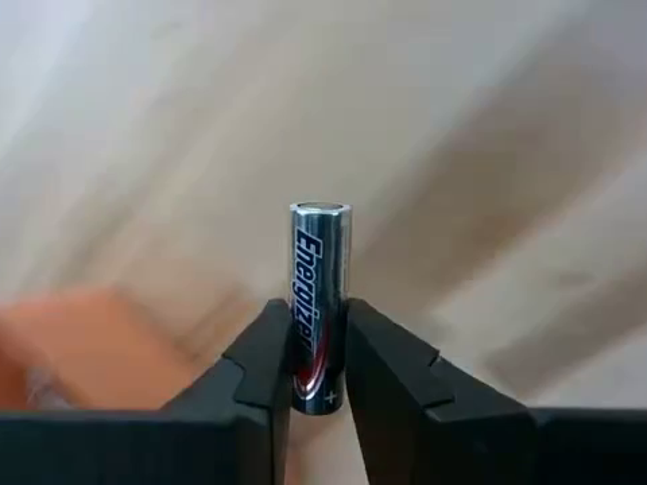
Query: Tell me the width of the battery near column 320, row 288 in the real world.
[A] 2.3 centimetres [B] 1.1 centimetres
Result: B
Query: How far is the battery near column 320, row 288 from where the picture was taken?
[A] 28.8 centimetres [B] 16.1 centimetres [C] 9.0 centimetres
Result: C
Query: Can u tell how long the battery near column 320, row 288 is
[A] 1.9 centimetres [B] 2.9 centimetres [C] 4.6 centimetres
Result: C
Query: Give an estimate of the distance between the orange tray near column 49, row 349 and the battery near column 320, row 288.
[A] 10.9 centimetres [B] 15.9 centimetres
Result: A
